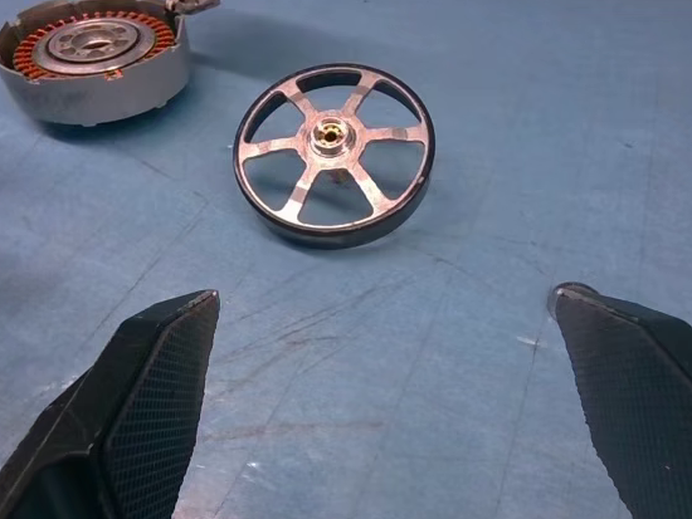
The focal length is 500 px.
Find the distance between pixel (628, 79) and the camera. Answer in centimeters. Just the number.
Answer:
29
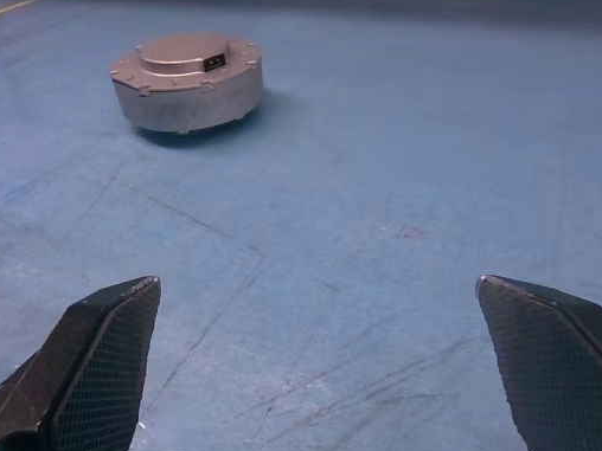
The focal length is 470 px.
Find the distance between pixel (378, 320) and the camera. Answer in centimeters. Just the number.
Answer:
19
